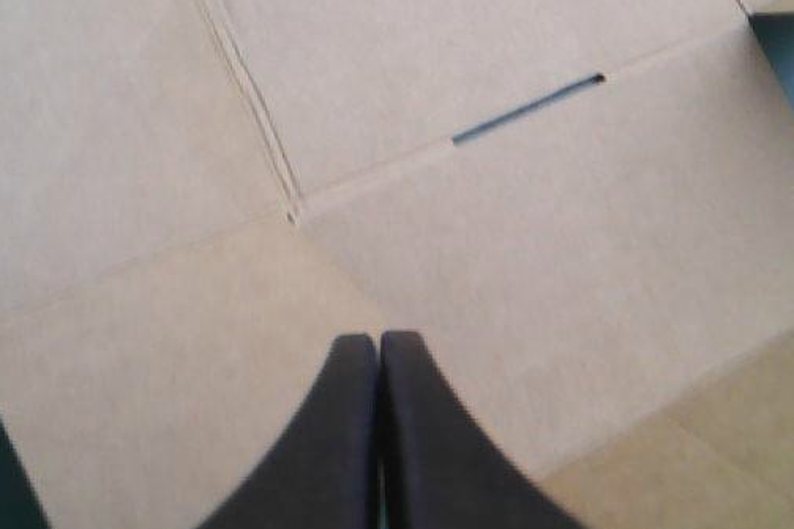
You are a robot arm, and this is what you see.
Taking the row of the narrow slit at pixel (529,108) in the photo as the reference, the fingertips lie below it.
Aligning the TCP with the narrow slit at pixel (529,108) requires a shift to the right.
